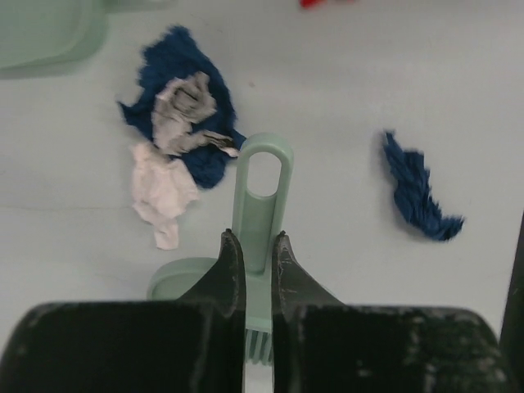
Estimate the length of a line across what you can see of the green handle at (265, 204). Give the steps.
Actual span: about 2.0 cm
Edge pixels: (234, 199), (284, 207)
Span in pixels = sqrt((284 - 234)^2 + (207 - 199)^2) = 51 px
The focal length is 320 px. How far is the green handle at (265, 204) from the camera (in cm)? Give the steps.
Depth = focal length * actual span / span in pixels = 320 * 2.0 / 51 = 12.5 cm
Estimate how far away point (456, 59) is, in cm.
27.1
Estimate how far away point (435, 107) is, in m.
0.273
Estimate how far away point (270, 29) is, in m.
0.284
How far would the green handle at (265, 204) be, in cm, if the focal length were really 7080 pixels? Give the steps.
Depth = focal length * actual span / span in pixels = 7080 * 2.0 / 51 = 277.6 cm
